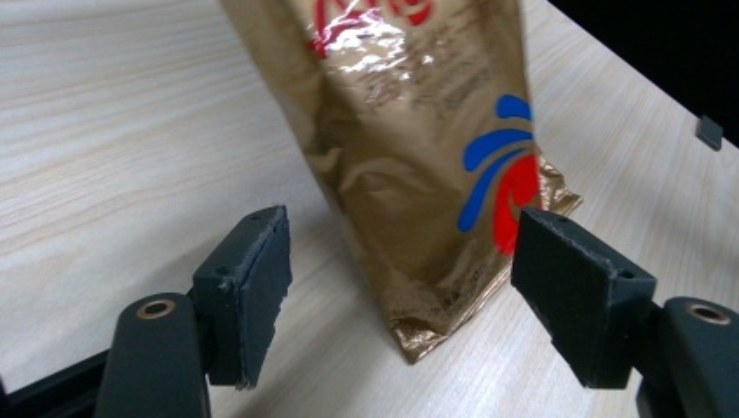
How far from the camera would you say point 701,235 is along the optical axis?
22.9cm

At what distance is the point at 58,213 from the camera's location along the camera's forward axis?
0.11 meters

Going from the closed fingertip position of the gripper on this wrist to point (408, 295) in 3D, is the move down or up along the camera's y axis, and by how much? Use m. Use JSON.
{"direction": "down", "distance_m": 0.021}

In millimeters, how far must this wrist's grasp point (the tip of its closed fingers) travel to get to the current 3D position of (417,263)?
11

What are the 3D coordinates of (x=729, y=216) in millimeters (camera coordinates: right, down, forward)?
(245, 6, 254)

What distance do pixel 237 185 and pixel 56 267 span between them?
5.7cm

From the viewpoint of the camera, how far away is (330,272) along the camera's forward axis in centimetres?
13.1

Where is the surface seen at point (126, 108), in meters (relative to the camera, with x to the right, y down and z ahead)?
(-0.089, -0.037, 0.138)

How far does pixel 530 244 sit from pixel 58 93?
0.16 m

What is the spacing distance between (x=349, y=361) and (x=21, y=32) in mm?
169

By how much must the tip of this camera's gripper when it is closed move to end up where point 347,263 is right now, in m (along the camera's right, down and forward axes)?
(-0.018, 0.013, 0.023)

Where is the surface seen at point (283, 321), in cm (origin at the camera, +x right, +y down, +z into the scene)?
(-2.6, 3.5, 11.6)

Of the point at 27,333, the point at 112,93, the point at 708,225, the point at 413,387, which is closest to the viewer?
the point at 27,333

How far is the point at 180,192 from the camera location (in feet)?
0.42

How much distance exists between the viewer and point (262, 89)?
16.7cm

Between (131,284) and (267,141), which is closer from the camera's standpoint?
(131,284)

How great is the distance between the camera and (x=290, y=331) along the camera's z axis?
115 millimetres

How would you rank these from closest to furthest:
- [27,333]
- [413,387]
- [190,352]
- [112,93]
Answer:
[190,352]
[27,333]
[413,387]
[112,93]

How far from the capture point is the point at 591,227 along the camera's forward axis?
0.20 metres

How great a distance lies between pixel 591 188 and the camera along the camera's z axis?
0.706ft

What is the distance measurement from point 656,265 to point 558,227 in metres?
0.16

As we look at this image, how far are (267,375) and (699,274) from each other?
0.769 ft

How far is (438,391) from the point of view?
0.12 meters

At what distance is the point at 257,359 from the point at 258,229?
0.03 m

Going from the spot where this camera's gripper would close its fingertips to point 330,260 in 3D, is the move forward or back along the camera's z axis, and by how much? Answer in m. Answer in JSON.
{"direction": "forward", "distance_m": 0.021}

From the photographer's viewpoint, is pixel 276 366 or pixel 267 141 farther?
pixel 267 141
